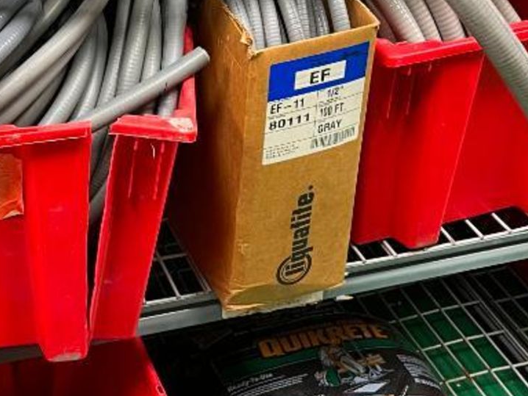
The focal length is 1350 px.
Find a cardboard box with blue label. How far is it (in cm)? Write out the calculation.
Location: (272, 156)
Opposite edges: (258, 306), (283, 46)
Apparent size = sqrt((283 - 258)^2 + (306 - 46)^2) = 261 px
Real size: about 26.8 cm
Distance = focal length * real size / apparent size = 1350 * 26.8 / 261 = 138.6 cm
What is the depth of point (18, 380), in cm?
172.5
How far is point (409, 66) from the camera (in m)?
1.375
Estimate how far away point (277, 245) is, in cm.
142.4
